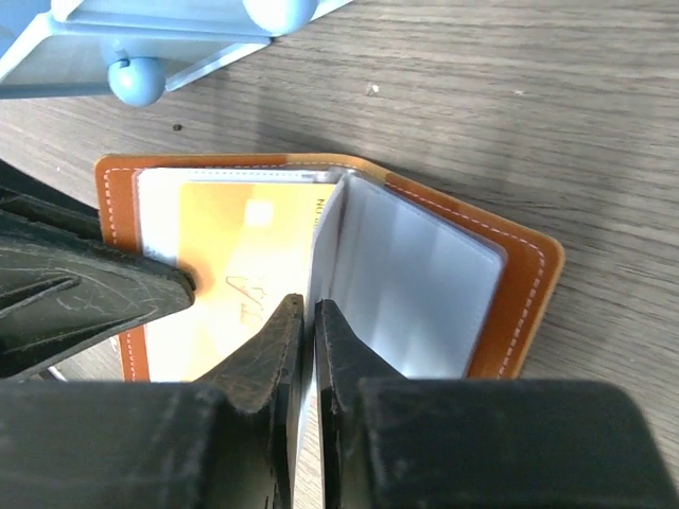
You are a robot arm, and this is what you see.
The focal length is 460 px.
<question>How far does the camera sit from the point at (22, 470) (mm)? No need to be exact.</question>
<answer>30 mm</answer>
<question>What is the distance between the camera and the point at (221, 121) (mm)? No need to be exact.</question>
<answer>194 mm</answer>
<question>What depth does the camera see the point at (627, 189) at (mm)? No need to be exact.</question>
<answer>113 mm</answer>
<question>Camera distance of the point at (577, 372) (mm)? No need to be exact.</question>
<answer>133 mm</answer>
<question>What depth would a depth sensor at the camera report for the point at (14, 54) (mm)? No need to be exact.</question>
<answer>124 mm</answer>
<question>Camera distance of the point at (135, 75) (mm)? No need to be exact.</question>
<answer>150 mm</answer>
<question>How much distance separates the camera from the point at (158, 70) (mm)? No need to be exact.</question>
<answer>156 mm</answer>
